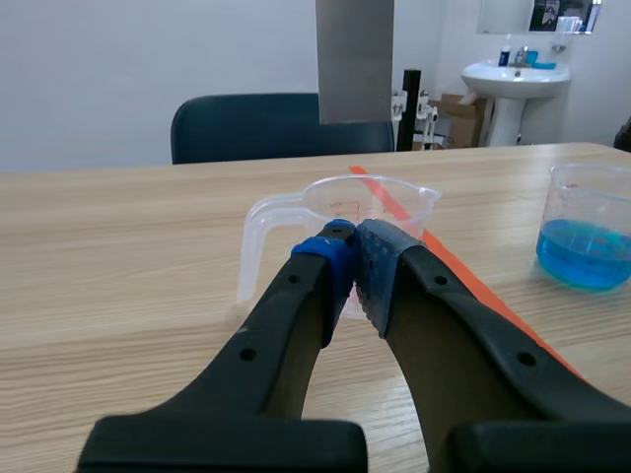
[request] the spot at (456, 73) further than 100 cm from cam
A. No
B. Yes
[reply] B
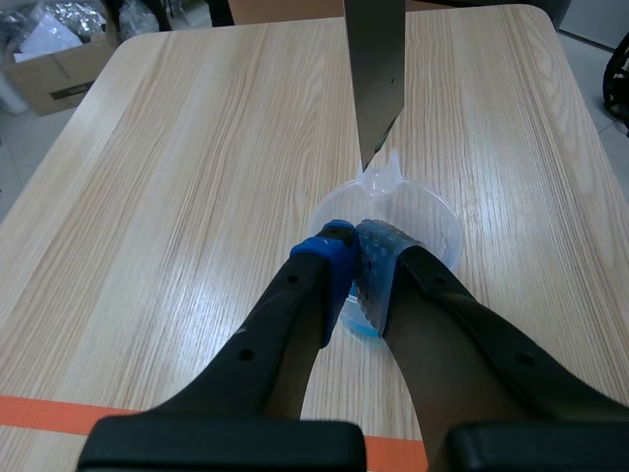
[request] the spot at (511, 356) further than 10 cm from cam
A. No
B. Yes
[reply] A
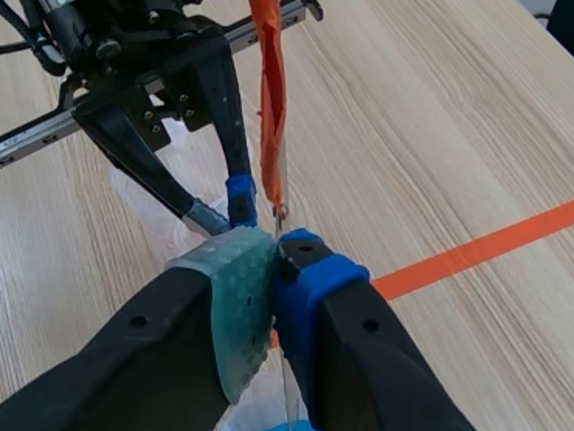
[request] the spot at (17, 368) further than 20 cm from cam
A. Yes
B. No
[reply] A
